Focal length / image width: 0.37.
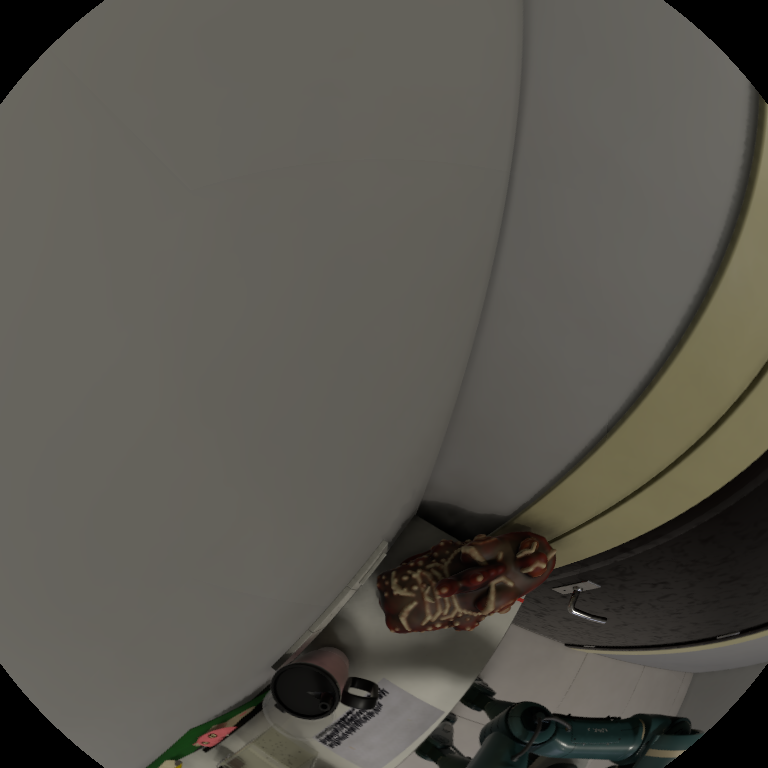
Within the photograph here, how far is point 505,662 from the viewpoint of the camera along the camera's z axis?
0.875 m

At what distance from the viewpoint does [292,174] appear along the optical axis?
4.0cm

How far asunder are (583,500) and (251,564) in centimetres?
33.3

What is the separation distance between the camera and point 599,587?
0.353 m

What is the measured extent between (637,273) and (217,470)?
23.0 cm

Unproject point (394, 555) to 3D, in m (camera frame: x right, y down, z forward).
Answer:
(0.021, 0.346, 0.506)

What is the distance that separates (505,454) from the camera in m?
0.309

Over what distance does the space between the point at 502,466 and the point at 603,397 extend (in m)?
0.168

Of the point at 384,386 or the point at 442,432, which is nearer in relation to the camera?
the point at 384,386

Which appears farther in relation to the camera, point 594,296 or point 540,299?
point 540,299

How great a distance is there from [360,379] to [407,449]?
126 mm

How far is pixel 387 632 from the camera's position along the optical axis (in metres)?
0.396

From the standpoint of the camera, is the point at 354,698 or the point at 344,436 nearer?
the point at 344,436

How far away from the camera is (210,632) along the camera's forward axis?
78mm

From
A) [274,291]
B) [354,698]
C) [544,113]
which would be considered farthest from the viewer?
[354,698]

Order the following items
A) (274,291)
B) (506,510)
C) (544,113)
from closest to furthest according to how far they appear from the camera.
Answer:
1. (274,291)
2. (544,113)
3. (506,510)

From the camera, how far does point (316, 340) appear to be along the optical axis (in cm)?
7.0

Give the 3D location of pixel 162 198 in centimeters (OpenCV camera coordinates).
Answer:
(-3.0, -2.5, 2.5)

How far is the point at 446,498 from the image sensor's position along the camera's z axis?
1.552 ft

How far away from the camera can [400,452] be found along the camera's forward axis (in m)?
0.197

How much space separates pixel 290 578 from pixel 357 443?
0.094 metres

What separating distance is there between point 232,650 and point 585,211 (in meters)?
0.352

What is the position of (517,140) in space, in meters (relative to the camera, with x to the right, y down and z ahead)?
(0.083, -0.151, 0.118)
